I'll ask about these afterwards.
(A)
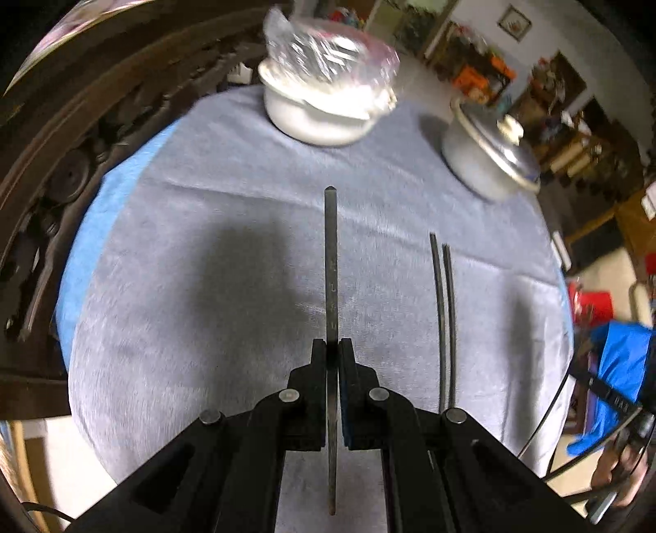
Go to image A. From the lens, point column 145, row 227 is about 19cm away.
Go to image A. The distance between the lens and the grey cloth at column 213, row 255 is 20cm.
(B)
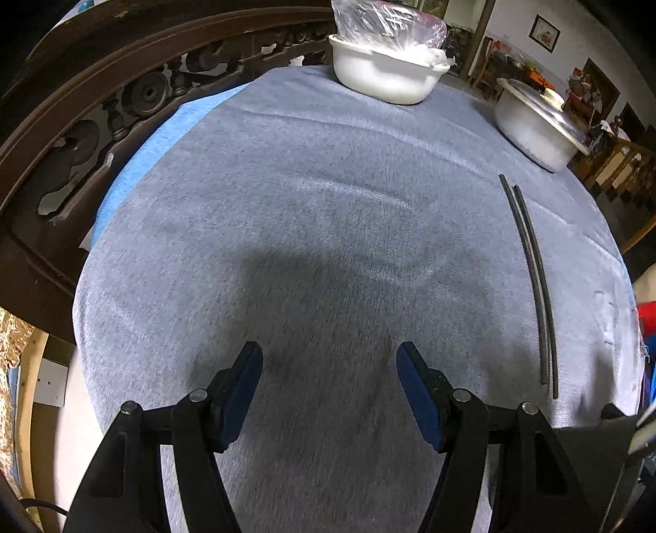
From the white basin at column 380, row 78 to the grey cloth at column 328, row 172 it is 19cm.
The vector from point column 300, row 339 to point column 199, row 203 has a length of 13cm.
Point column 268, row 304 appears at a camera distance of 14cm.
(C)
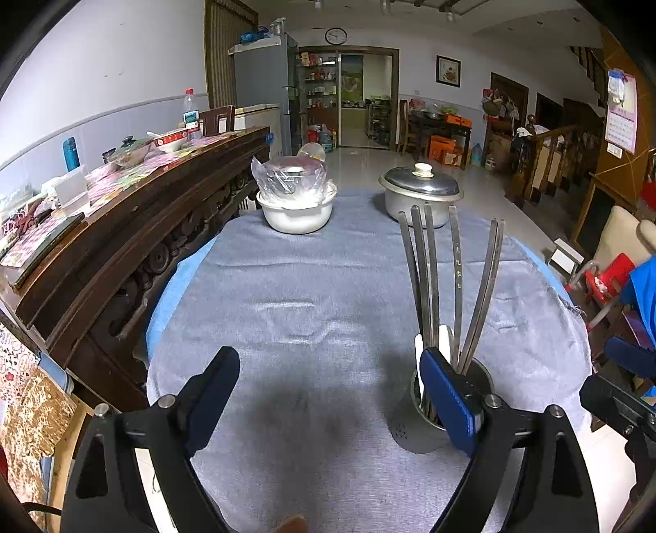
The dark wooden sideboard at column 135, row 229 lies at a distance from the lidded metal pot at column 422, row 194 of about 56cm.
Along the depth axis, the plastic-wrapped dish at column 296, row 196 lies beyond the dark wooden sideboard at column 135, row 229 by 16cm.
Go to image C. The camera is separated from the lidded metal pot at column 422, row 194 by 50cm.
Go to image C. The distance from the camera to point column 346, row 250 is 50cm.
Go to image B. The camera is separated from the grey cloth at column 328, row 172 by 19cm.
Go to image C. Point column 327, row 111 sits 371cm from the camera.
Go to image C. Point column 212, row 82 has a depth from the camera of 170cm.
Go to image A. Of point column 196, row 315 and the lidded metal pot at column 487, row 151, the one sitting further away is the lidded metal pot at column 487, row 151.
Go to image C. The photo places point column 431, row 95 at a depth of 325cm.
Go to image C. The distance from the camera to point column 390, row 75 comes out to 332cm.
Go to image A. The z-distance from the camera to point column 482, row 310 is 27cm.
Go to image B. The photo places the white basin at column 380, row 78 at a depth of 24cm.
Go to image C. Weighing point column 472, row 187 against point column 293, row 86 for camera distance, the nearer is point column 293, row 86.
